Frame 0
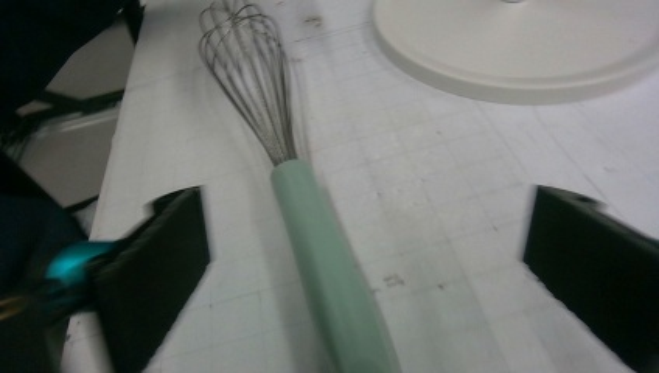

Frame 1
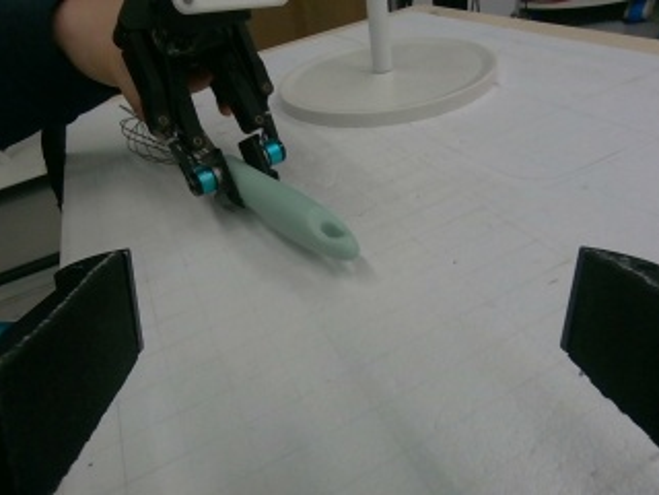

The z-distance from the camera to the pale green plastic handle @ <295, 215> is 23.8 cm.
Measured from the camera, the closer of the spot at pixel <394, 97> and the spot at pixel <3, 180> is the spot at pixel <394, 97>.
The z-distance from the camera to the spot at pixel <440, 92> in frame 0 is 21.9 cm.
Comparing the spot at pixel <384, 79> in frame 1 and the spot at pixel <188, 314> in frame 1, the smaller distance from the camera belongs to the spot at pixel <188, 314> in frame 1.
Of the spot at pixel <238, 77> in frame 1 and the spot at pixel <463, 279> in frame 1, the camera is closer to the spot at pixel <463, 279> in frame 1.
